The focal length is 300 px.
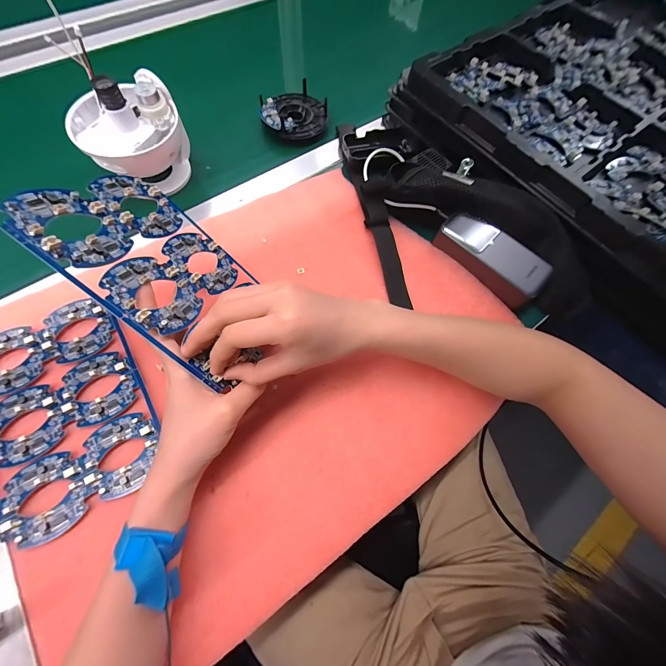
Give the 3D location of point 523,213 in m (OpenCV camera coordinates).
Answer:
(0.224, -0.141, 0.353)

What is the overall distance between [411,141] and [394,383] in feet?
1.227

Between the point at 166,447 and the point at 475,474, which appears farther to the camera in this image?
the point at 475,474

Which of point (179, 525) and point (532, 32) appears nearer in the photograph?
point (179, 525)

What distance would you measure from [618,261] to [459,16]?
1010 millimetres

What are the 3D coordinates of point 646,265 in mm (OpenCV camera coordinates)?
(325, -70, 310)

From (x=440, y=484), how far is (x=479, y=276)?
354mm

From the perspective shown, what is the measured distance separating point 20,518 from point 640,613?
1.456 feet

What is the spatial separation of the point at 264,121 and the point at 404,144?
210 millimetres

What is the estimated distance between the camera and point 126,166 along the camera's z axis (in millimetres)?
360

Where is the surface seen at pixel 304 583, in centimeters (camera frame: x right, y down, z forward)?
(-2.4, 21.3, 25.4)

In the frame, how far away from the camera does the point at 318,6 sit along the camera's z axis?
0.898 m

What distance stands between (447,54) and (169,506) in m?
0.588

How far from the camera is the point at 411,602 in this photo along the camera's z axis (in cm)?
40.1

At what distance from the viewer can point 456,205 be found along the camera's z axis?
1.176 ft

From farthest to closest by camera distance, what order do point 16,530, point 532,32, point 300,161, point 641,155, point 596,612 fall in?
point 300,161
point 532,32
point 641,155
point 16,530
point 596,612

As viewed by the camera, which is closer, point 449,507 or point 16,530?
point 16,530

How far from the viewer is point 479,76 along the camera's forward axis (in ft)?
1.378

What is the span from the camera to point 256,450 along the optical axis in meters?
0.286

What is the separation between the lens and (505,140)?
0.350 metres

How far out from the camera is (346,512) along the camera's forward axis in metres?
0.272

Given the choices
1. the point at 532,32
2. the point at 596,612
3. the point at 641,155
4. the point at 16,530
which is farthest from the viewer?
the point at 532,32

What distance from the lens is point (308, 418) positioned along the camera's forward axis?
0.983ft
